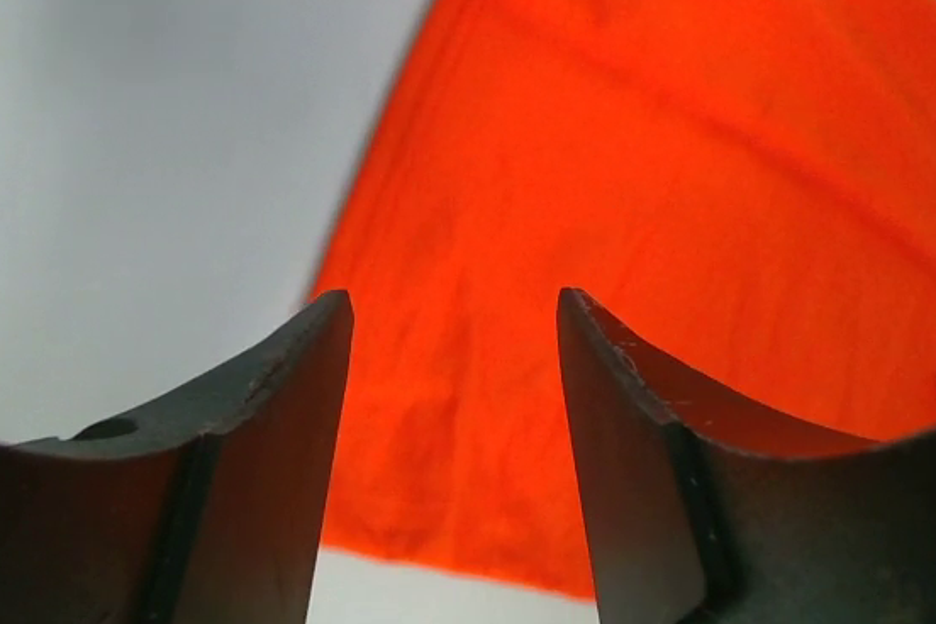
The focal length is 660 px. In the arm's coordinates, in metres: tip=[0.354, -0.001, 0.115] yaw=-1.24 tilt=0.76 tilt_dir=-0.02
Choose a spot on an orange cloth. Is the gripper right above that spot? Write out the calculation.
Orange cloth: pixel (684, 102)
Spot straight below the gripper: (364, 221)
Error right in the picture ≈ 0.131 m
Error up in the picture ≈ 0.042 m
Picture right, in the arm's axes = (cos(yaw), sin(yaw)) = (cos(-1.24), sin(-1.24)) = (0.325, -0.946)
Picture up, in the arm's axes = (-sin(yaw), cos(yaw)) = (0.946, 0.325)
Move = error right * picture right + error up * picture up = 0.131 * (0.325, -0.946) + 0.042 * (0.946, 0.325) = (0.082, -0.110) m
Goal = tip + move = (0.354, -0.001) + (0.082, -0.110) = (0.436, -0.111) m
Distance to move = sqrt(0.082^2 + (-0.110)^2) = 0.137 m
Lined up (within 0.02 m)? 0.137 >= 0.02, so no
